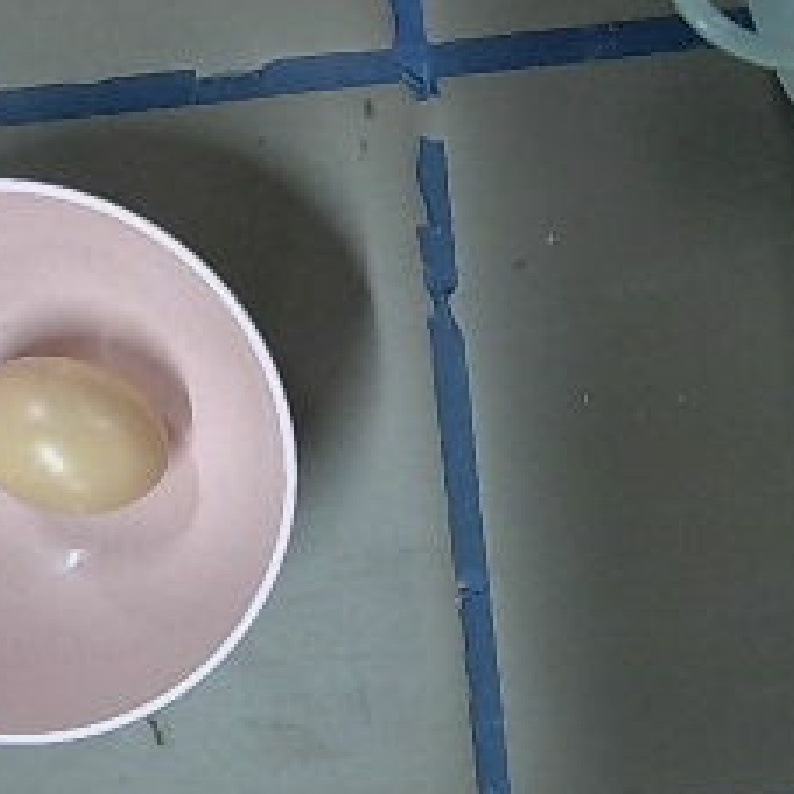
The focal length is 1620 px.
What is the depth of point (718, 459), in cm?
48.0
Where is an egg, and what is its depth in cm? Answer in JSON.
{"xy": [61, 428], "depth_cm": 45.0}
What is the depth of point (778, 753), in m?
0.496
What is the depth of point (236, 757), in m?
0.503
